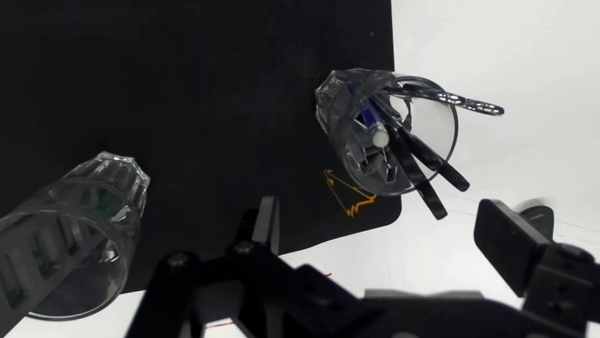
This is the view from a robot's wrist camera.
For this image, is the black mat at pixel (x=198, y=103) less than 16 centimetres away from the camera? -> No
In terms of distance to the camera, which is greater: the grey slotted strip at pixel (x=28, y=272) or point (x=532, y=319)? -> The grey slotted strip at pixel (x=28, y=272)
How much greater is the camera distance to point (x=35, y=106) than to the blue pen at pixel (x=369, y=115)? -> 6.4 centimetres
